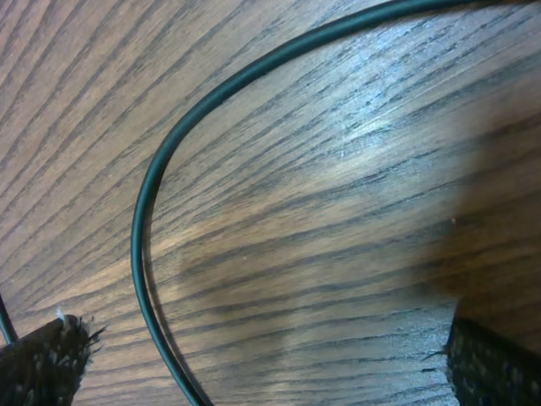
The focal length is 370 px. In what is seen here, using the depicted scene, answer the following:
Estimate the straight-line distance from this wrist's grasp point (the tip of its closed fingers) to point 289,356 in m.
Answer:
0.03

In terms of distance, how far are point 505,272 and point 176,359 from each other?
118 mm

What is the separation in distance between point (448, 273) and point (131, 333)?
0.12 m

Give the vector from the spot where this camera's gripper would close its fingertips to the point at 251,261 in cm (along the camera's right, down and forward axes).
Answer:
(-0.6, -1.6, 2.3)

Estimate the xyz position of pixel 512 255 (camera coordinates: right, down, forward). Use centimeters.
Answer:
(5.8, 1.3, 8.7)

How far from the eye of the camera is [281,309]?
0.387 ft

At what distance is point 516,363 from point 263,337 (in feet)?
0.25

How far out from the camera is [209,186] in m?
0.12

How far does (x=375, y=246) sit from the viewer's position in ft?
0.33

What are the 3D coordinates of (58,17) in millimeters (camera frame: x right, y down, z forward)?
(-76, -66, 129)

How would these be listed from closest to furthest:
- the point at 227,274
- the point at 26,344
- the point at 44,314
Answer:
the point at 26,344
the point at 227,274
the point at 44,314

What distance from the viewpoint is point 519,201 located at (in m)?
0.08

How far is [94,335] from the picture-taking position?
0.16 meters

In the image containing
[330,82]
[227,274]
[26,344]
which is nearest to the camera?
[26,344]

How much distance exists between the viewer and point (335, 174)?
0.10 meters

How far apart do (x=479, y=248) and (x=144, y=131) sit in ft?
0.35

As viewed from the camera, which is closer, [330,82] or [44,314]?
[330,82]

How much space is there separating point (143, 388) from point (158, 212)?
0.08 m

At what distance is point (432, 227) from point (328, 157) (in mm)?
32

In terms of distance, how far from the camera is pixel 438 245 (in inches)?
3.67

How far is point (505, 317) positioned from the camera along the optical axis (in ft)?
0.30

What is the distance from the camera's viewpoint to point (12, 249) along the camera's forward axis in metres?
0.17

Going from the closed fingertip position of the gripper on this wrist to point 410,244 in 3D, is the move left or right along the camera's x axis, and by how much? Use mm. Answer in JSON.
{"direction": "right", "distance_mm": 37}

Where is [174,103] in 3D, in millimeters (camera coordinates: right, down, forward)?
(-31, -32, 117)

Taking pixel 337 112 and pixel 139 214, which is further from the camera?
pixel 139 214

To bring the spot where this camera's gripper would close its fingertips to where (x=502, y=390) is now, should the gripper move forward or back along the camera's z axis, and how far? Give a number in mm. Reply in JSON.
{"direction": "back", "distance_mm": 20}

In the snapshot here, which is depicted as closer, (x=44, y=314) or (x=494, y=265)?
(x=494, y=265)
